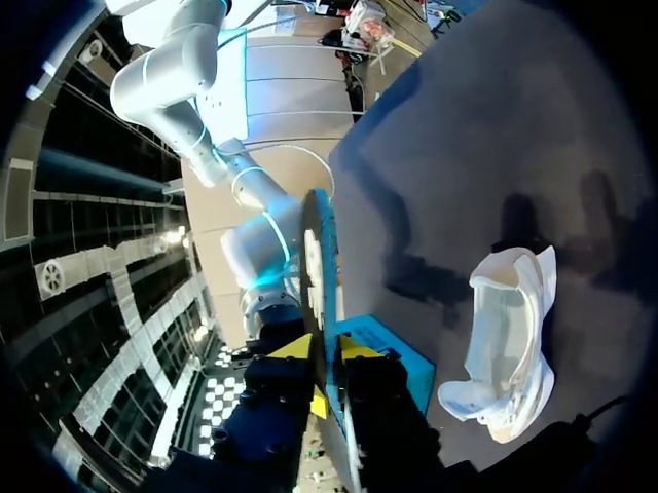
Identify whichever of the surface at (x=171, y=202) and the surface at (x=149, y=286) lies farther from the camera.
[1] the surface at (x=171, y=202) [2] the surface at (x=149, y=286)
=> 1
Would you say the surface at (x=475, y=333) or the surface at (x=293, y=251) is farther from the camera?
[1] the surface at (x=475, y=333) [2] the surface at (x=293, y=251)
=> 2
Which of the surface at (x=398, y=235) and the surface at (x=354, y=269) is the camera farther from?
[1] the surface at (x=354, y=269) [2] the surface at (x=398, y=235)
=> 1
